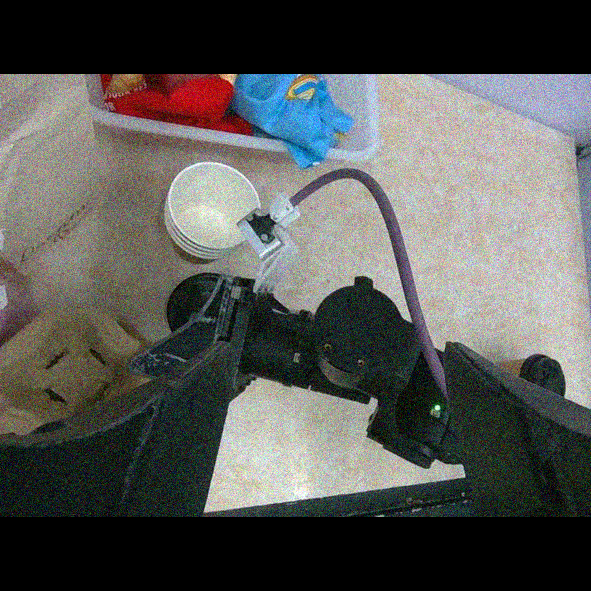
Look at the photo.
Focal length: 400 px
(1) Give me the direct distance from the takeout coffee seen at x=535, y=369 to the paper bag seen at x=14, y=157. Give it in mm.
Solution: 646 mm
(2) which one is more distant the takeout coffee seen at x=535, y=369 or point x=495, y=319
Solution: Point x=495, y=319
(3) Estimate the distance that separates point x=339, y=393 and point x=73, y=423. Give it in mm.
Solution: 251 mm
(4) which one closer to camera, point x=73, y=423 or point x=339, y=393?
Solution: Point x=73, y=423
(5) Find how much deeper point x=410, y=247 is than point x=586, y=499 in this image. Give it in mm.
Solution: 578 mm
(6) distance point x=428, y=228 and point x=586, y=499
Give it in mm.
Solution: 642 mm
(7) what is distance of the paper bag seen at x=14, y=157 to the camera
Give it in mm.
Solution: 278 mm
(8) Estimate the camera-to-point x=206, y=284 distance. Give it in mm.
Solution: 486 mm
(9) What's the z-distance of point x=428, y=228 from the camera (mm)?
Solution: 656 mm
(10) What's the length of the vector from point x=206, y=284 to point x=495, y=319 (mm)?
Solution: 504 mm
